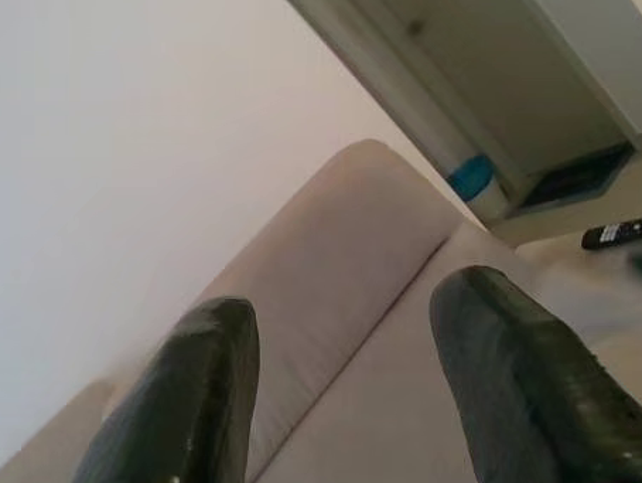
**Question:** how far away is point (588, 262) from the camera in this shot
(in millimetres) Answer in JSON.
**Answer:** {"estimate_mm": 873}

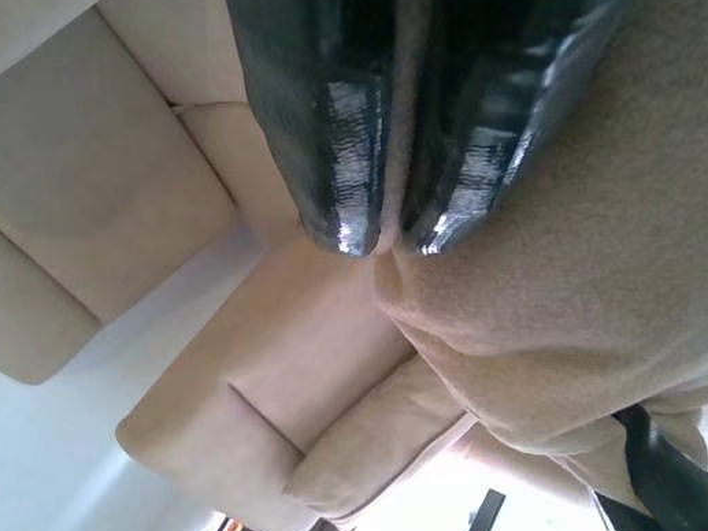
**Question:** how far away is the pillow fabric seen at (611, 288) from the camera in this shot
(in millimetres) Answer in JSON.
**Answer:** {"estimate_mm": 97}

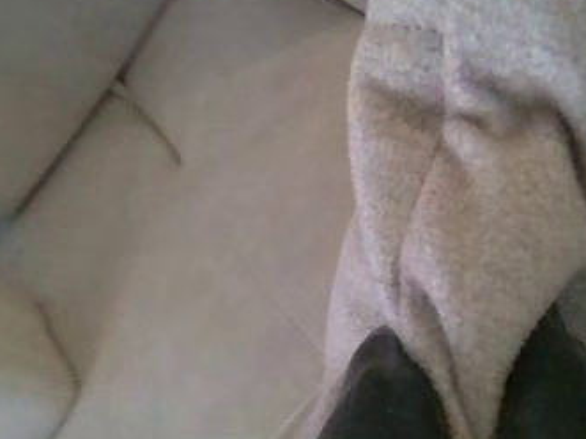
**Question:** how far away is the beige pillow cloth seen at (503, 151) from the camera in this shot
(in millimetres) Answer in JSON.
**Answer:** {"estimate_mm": 72}

